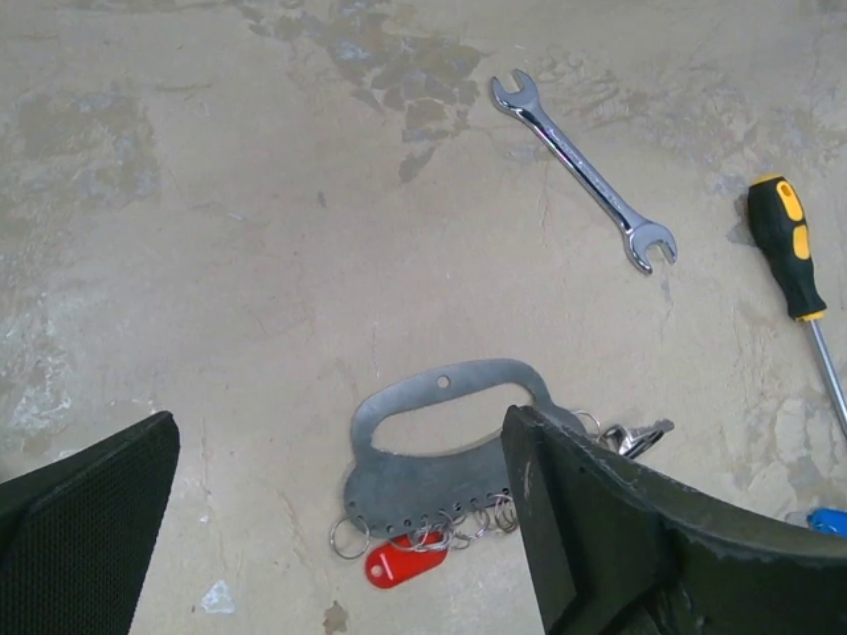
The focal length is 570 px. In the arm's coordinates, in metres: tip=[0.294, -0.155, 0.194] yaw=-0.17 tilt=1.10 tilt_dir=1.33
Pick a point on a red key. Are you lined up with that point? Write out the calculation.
Red key: pixel (392, 565)
Spot straight below the gripper: (316, 444)
Error right in the image ~ 0.045 m
Error up in the image ~ -0.065 m
Image right, in the arm's axes = (cos(yaw), sin(yaw)) = (cos(-0.17), sin(-0.17)) = (0.986, -0.169)
Image up, in the arm's axes = (-sin(yaw), cos(yaw)) = (0.169, 0.986)
Move = error right * image right + error up * image up = 0.045 * (0.986, -0.169) + (-0.065) * (0.169, 0.986) = (0.033, -0.072) m
Target = tip + move = (0.294, -0.155) + (0.033, -0.072) = (0.327, -0.227) m
Distance to move = sqrt(0.033**2 + (-0.072)**2) = 0.079 m
Lined up (within 0.02 m)? 0.079 >= 0.02, so no
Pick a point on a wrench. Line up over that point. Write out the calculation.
Wrench: pixel (645, 234)
Spot straight below the gripper: (316, 444)
Error right in the image ~ 0.215 m
Error up in the image ~ 0.140 m
Image right, in the arm's axes = (cos(yaw), sin(yaw)) = (cos(-0.17), sin(-0.17)) = (0.986, -0.169)
Image up, in the arm's axes = (-sin(yaw), cos(yaw)) = (0.169, 0.986)
Move = error right * image right + error up * image up = 0.215 * (0.986, -0.169) + 0.140 * (0.169, 0.986) = (0.236, 0.102) m
Target = tip + move = (0.294, -0.155) + (0.236, 0.102) = (0.530, -0.053) m
Distance to move = sqrt(0.236**2 + 0.102**2) = 0.257 m
Lined up to begin with (within 0.02 m)? 0.257 >= 0.02, so no
